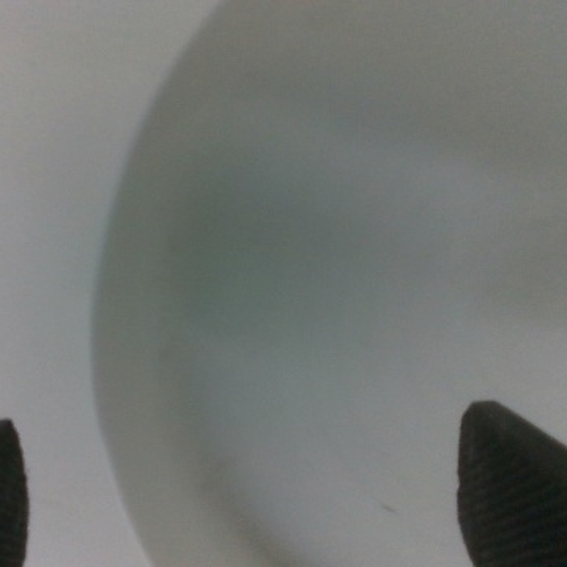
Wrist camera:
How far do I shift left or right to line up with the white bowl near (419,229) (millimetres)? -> For the white bowl near (419,229): 36 mm to the right.
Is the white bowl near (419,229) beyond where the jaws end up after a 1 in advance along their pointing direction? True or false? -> True
